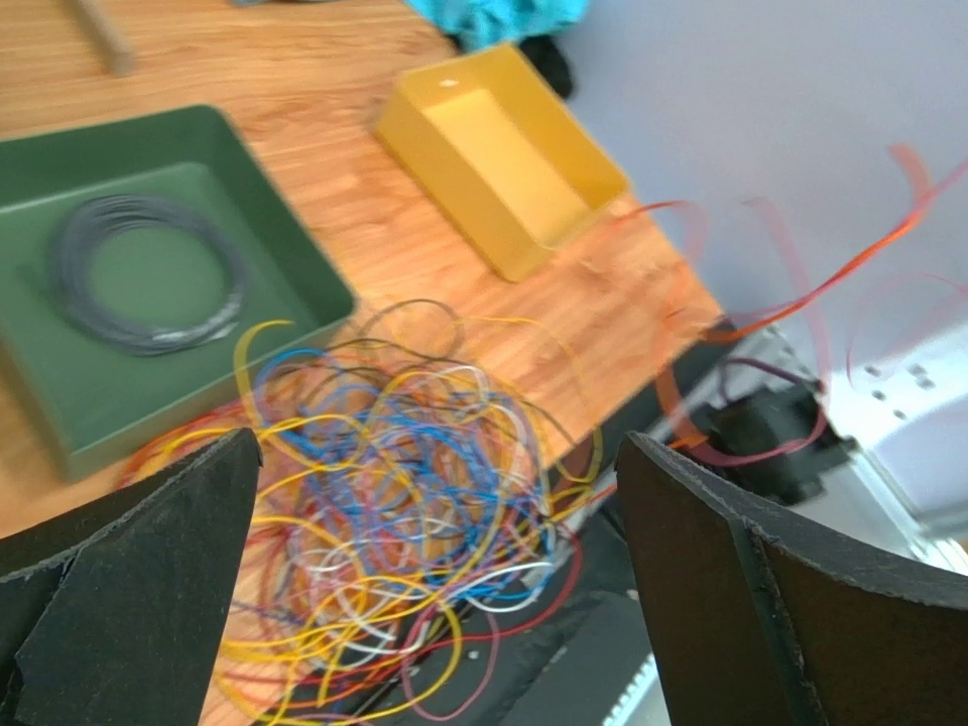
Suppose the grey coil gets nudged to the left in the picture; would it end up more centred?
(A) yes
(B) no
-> (B)
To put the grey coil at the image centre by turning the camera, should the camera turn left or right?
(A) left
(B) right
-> (A)
